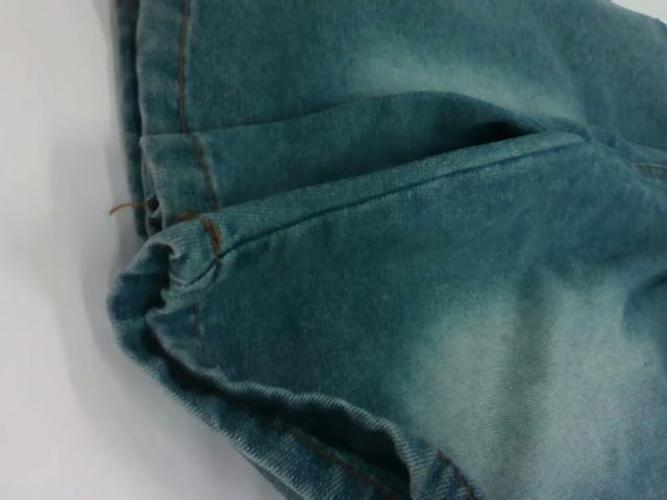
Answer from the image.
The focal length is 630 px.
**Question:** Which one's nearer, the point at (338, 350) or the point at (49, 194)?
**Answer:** the point at (49, 194)

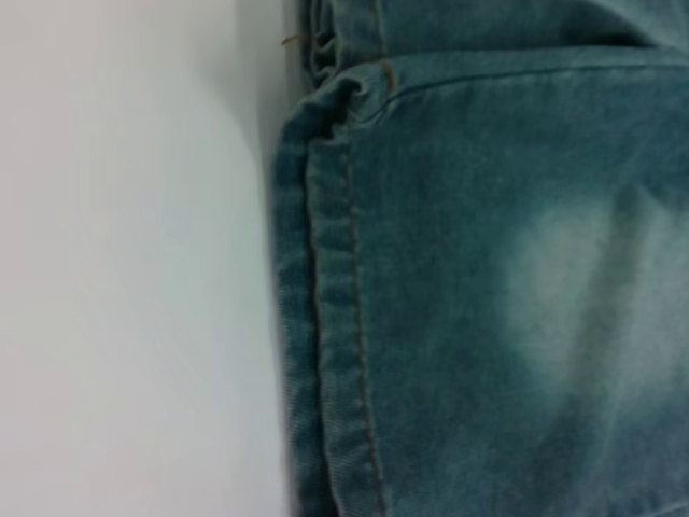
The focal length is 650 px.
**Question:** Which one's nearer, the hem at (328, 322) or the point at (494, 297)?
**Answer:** the hem at (328, 322)

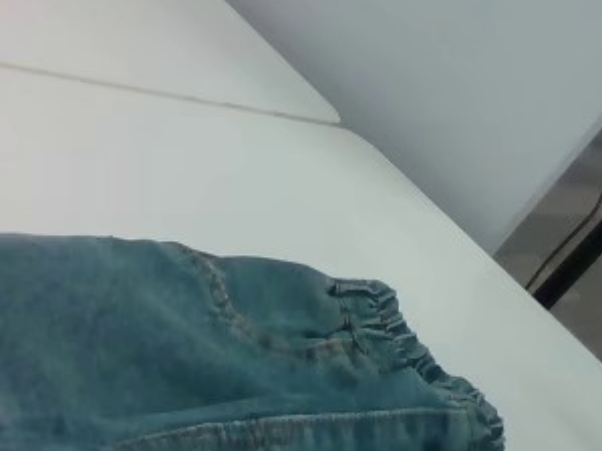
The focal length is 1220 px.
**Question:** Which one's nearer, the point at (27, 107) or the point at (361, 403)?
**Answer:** the point at (361, 403)

